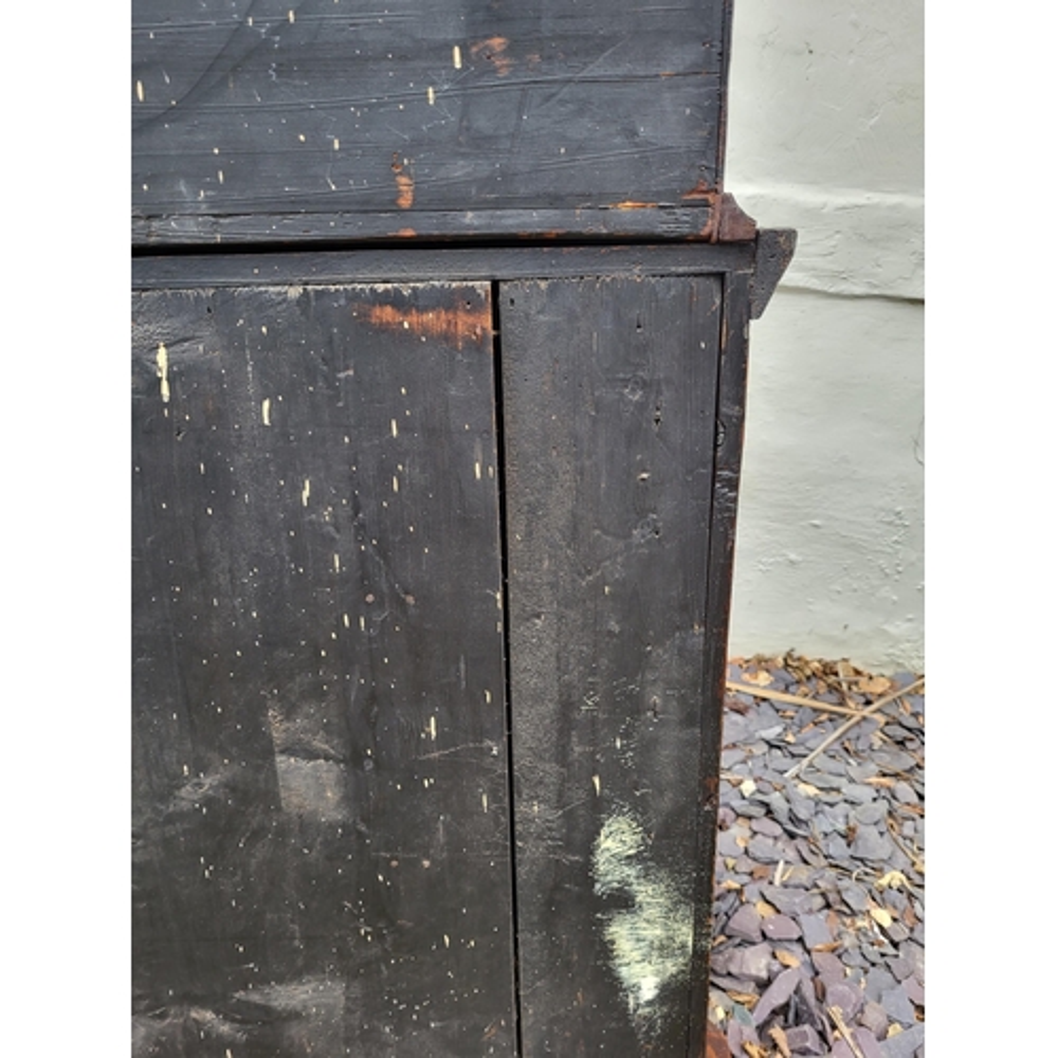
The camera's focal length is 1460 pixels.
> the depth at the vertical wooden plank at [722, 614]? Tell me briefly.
It's 104.5 centimeters away.
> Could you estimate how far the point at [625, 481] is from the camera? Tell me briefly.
101.2 centimeters.
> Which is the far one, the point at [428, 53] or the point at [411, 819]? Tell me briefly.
The point at [411, 819] is farther.
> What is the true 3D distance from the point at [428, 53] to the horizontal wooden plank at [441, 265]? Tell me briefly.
Best guess: 13.3 centimeters.
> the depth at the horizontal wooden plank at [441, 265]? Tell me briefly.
Around 96.3 centimeters.
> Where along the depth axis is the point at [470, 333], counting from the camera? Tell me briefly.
Estimated at 97.5 centimeters.
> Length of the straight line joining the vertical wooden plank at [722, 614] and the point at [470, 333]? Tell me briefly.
That's roughly 27.0 centimeters.
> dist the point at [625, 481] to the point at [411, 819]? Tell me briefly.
Straight line: 31.0 centimeters.
